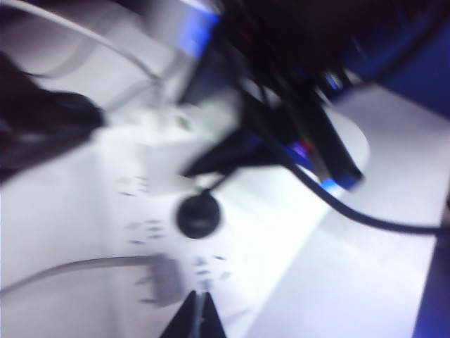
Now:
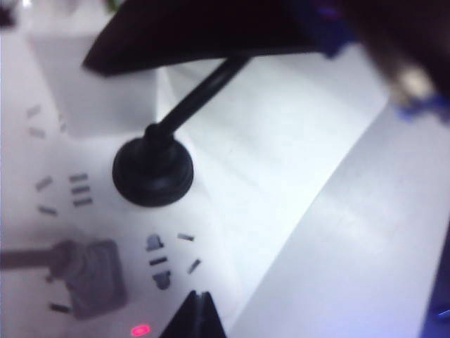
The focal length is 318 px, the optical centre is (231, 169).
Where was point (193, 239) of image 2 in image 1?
[223, 259]
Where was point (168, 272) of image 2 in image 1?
[207, 280]
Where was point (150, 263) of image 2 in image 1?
[197, 274]
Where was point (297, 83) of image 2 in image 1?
hidden
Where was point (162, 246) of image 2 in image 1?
[204, 263]
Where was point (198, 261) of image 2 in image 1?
[227, 273]
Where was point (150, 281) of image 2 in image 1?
[196, 285]
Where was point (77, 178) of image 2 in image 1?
[153, 221]
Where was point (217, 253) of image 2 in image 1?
[238, 269]
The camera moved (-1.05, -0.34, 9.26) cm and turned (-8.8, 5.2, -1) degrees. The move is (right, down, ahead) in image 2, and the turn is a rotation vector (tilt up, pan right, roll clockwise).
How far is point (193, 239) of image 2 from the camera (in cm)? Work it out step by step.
In image 1: (223, 259)
Lens distortion: small
Corrected for the turn = (223, 259) rotated by (8.8, -5.2, 1) degrees = (193, 208)
Disparity in y = 208 − 239 = -31 px
Pixels from centre = 208 − 169 = 39 px
Depth = (focal length × move down − pixels from centre × move ahead) ÷ disparity = (318 × (-0.34) − 39 × 9.26) ÷ (-31) = (-108.12 − 361.14) ÷ (-31) = -469.26 ÷ (-31) = 15.1 cm
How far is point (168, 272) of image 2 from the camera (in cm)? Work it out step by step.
In image 1: (207, 280)
Lens distortion: small
Corrected for the turn = (207, 280) rotated by (8.8, -5.2, 1) degrees = (178, 228)
Disparity in y = 228 − 272 = -44 px
Pixels from centre = 228 − 169 = 59 px
Depth = (focal length × move down − pixels from centre × move ahead) ÷ disparity = (318 × (-0.34) − 59 × 9.26) ÷ (-44) = (-108.12 − 546.34) ÷ (-44) = -654.46 ÷ (-44) = 14.9 cm
